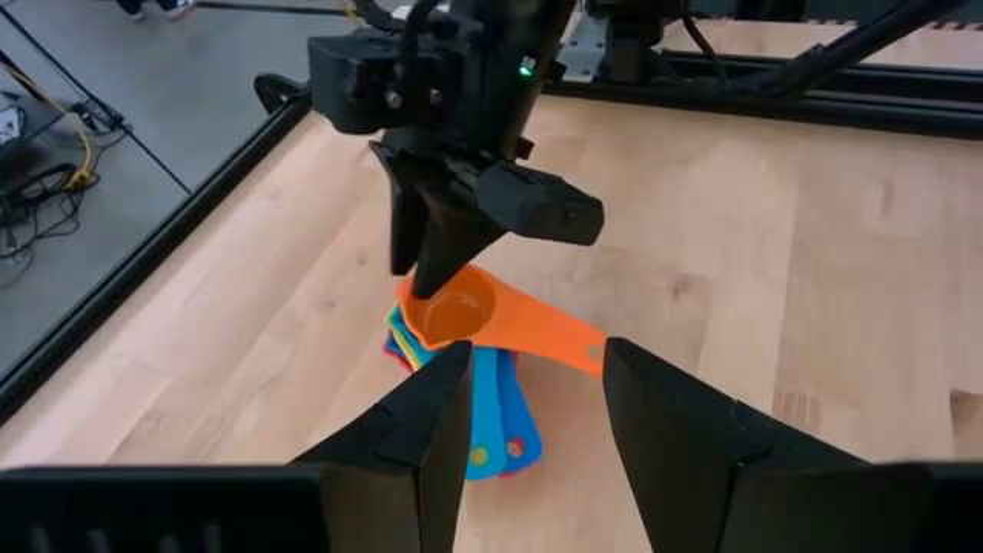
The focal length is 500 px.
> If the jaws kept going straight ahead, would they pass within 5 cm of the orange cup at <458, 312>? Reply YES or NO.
NO
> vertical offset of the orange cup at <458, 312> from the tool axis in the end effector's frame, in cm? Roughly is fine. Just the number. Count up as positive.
-7
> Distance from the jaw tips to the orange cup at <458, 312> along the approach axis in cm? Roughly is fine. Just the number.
19
